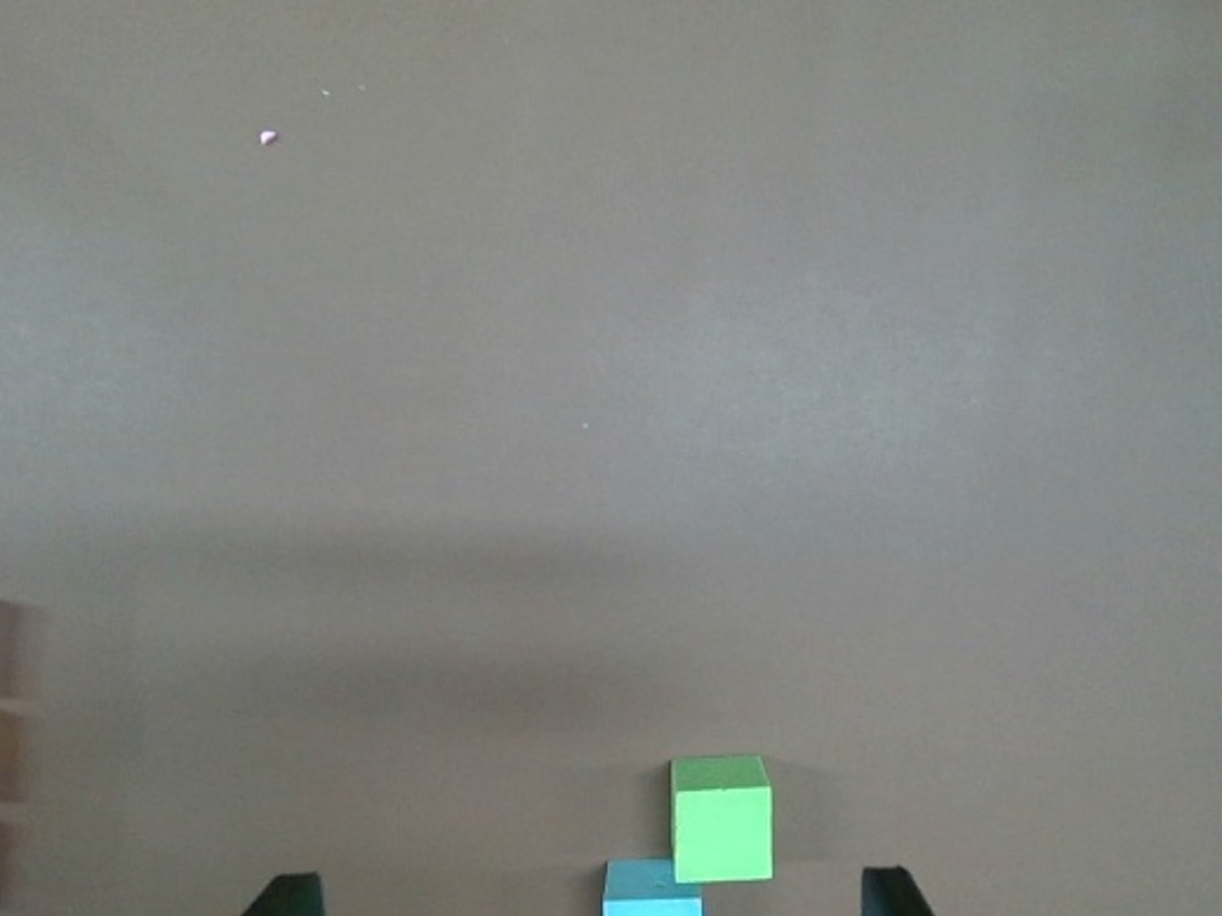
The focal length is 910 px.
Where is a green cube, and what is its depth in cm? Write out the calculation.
Pixel: (721, 794)
Opposite edges: (721, 757), (721, 879)
Size in the image = 879 - 757 = 122 px
True size ≈ 7.6 cm
Depth = focal length * true size / size in the image = 910 * 7.6 / 122 = 56.7 cm
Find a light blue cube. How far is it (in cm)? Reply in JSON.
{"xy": [653, 912], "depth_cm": 56.6}
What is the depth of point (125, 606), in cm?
59.9
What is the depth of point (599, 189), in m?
0.572
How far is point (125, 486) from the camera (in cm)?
59.1
